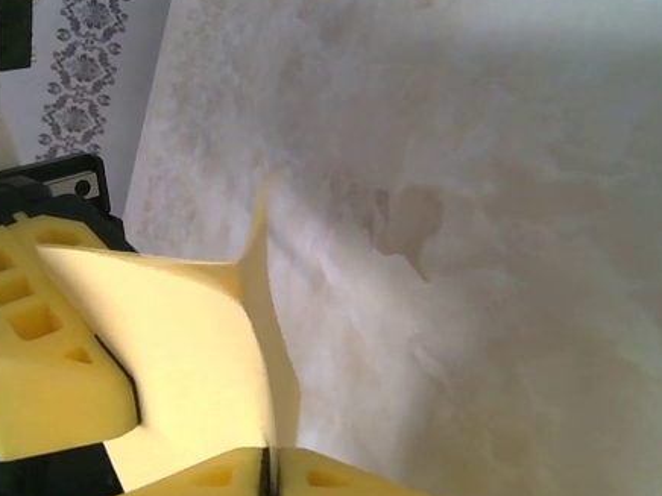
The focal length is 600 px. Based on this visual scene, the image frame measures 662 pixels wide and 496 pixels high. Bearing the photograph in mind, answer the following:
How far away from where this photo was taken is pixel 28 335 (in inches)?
5.22

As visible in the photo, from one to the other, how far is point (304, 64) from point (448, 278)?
15.6 centimetres

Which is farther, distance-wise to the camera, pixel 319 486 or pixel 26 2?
pixel 26 2

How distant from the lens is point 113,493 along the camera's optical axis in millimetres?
457

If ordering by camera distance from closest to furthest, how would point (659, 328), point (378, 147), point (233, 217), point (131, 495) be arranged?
point (131, 495)
point (659, 328)
point (378, 147)
point (233, 217)

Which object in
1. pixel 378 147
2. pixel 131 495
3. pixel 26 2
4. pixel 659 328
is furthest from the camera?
pixel 378 147

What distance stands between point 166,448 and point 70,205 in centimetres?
7.9

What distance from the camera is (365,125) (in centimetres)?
23.4

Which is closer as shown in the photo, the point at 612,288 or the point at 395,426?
the point at 612,288

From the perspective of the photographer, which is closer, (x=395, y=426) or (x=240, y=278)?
(x=240, y=278)

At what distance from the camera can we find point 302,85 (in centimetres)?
28.9

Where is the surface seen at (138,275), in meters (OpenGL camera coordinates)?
(-0.035, -0.005, -0.107)

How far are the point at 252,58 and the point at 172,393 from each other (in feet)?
0.927

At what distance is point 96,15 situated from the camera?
62.8 cm

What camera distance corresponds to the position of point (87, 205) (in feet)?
0.554

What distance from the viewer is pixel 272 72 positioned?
12.92 inches

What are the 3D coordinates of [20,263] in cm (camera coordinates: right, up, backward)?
(-7.8, -0.4, -14.3)

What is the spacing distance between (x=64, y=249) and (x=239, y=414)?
0.058 meters

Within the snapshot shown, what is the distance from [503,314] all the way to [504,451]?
0.112 feet

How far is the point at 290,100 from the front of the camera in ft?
0.983

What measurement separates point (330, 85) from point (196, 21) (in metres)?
0.284

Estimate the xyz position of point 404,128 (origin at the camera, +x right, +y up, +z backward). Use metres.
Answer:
(0.025, 0.041, -0.210)

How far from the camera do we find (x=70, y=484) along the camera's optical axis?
446 millimetres
